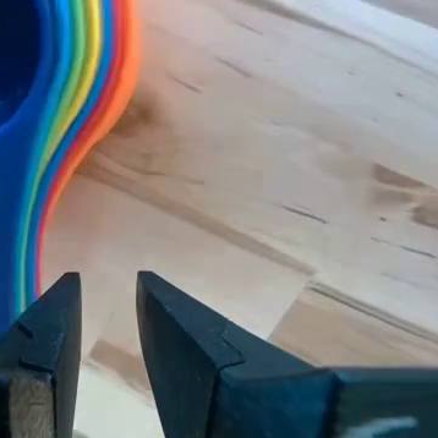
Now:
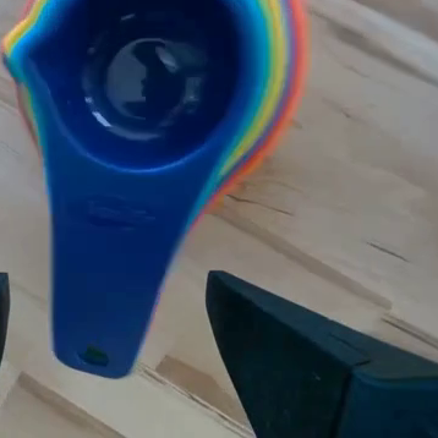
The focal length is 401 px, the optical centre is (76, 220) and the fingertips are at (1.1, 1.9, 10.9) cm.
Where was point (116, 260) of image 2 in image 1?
out of view
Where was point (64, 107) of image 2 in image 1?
out of view
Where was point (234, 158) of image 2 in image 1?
[64, 121]
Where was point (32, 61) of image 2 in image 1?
out of view
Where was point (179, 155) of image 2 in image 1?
[1, 122]
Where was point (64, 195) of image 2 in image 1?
out of view
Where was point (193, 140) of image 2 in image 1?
[15, 105]
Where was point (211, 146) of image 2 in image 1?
[26, 110]
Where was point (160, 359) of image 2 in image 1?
[93, 344]
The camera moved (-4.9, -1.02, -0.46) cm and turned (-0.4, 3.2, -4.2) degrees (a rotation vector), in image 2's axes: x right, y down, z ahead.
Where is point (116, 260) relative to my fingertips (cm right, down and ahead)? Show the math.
Match in image 1: out of view, so can't triangulate
Estimated depth ≈ 11.9 cm
Right of the camera = (x - centre x) · depth / focal length = (116 - 76) · 11.9 / 401 = 1.2 cm
Down from the camera = (y - centre y) · depth / focal length = (260 - 220) · 11.9 / 401 = 1.2 cm
Offset = (right, down, depth) - fingertips = (1.2, 1.2, 11.9) - (1.1, 1.9, 10.9) = (0.1, -0.7, 1.0) cm
If I closed now, would that point be between the fingertips? maybe
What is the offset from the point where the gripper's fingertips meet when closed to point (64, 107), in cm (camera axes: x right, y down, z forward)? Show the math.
Match in image 1: out of view, so can't triangulate
Estimated depth ≈ 11.3 cm
Right of the camera = (x - centre x) · depth / focal length = (64 - 76) · 11.3 / 401 = -0.3 cm
Down from the camera = (y - centre y) · depth / focal length = (107 - 220) · 11.3 / 401 = -3.2 cm
Offset = (right, down, depth) - fingertips = (-0.3, -3.2, 11.3) - (1.1, 1.9, 10.9) = (-1.4, -5.1, 0.4) cm
If I closed now, would that point be between the fingertips? no
